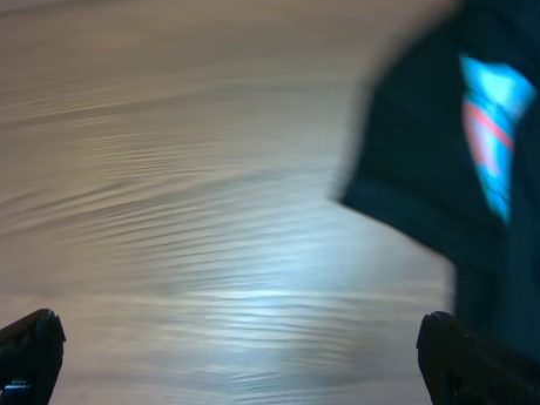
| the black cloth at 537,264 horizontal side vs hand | right |
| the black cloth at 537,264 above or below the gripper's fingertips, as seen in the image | above |
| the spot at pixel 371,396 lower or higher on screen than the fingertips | lower |
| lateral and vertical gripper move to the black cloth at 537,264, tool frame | right by 9.3 inches; down by 4.2 inches |
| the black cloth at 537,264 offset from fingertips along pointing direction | 7.1 inches |
